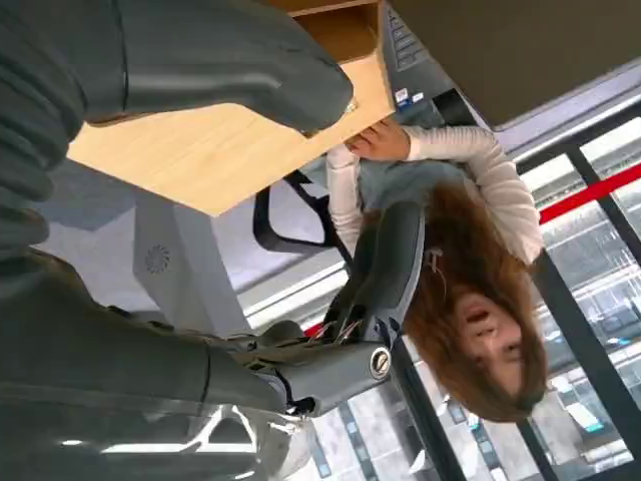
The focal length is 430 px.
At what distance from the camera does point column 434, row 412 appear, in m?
3.064 m.
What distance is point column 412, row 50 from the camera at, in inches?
19.8 in.
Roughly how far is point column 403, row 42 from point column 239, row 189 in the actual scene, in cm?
32.3 cm.
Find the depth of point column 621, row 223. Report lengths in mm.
2836 mm.
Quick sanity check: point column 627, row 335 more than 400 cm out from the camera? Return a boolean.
False
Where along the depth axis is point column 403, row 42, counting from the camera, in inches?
19.1 in.
